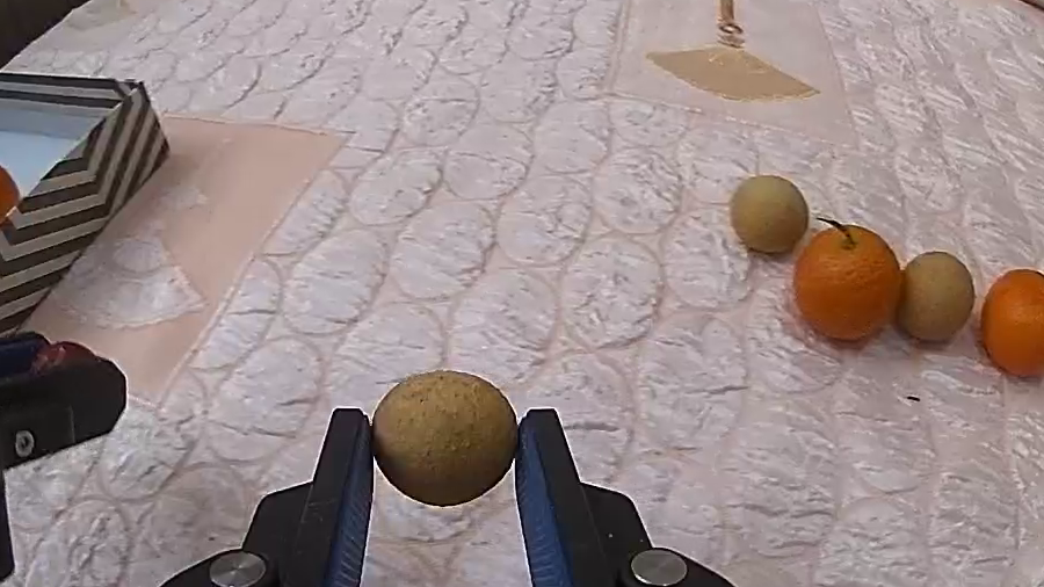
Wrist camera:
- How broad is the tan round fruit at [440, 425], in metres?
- 0.024 metres
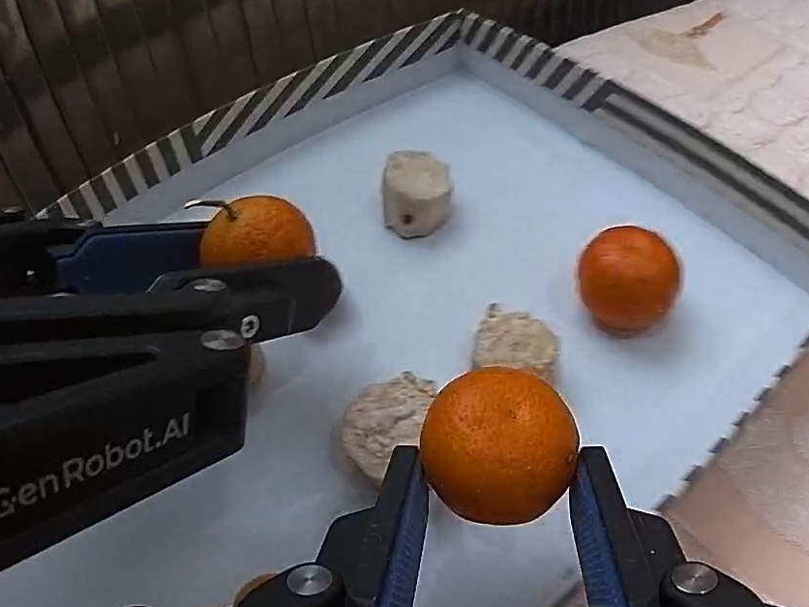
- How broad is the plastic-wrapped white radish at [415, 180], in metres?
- 0.025 metres
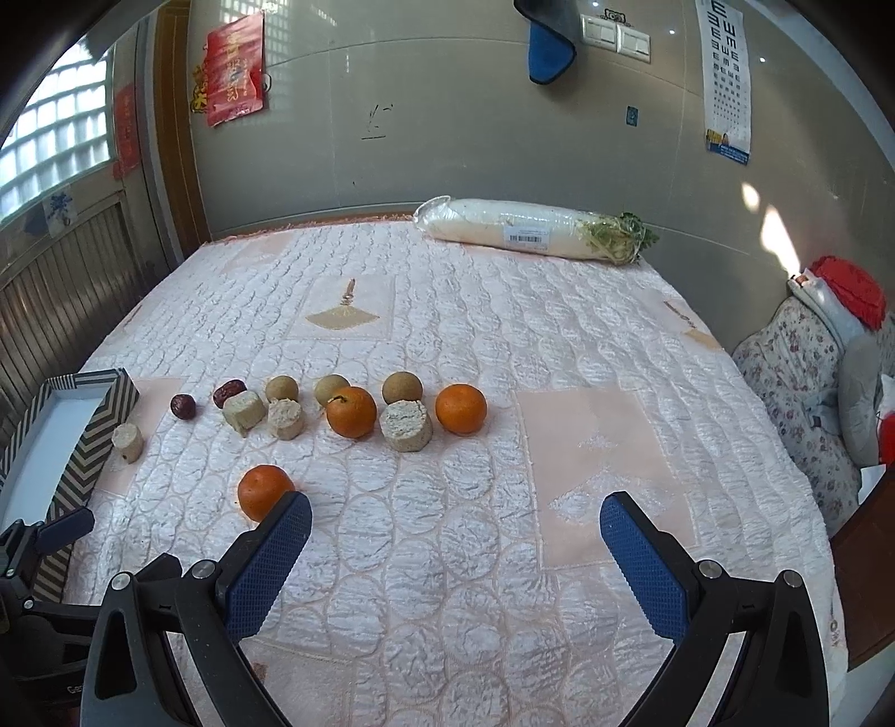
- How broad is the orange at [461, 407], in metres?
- 0.032 metres
